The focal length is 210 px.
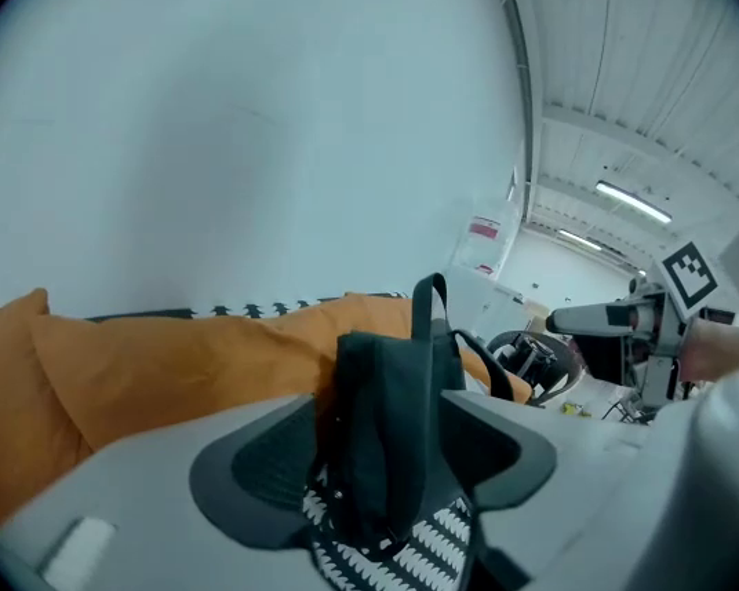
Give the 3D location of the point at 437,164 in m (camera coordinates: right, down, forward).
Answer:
(0.283, -0.558, 0.769)

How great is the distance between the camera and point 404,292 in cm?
99.4

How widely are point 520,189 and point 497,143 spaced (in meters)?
2.92

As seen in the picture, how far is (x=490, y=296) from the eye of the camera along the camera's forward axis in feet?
3.91

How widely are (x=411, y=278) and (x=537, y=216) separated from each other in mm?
5868

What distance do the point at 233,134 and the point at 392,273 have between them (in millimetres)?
688

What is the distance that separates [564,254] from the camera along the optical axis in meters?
4.30

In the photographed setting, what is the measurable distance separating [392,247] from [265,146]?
53.8 centimetres

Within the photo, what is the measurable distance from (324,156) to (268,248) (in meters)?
0.25

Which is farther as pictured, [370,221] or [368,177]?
[370,221]

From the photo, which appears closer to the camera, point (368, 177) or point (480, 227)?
point (368, 177)

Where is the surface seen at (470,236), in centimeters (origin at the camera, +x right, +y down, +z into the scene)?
(63.2, -37.5, 119.2)

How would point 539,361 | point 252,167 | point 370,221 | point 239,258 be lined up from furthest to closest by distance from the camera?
point 539,361 → point 370,221 → point 239,258 → point 252,167

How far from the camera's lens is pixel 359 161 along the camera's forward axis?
502mm

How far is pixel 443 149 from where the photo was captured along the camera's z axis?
0.75 metres

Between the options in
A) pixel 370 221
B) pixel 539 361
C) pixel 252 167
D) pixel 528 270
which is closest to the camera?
pixel 252 167

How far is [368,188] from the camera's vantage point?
0.57 m

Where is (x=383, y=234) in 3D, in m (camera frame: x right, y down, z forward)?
(0.049, -0.212, 0.707)

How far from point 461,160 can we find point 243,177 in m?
1.02

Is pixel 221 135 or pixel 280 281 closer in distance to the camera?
pixel 221 135

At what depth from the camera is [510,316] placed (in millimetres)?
1902

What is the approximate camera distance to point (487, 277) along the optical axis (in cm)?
112.4

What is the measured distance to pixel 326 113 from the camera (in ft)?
1.23
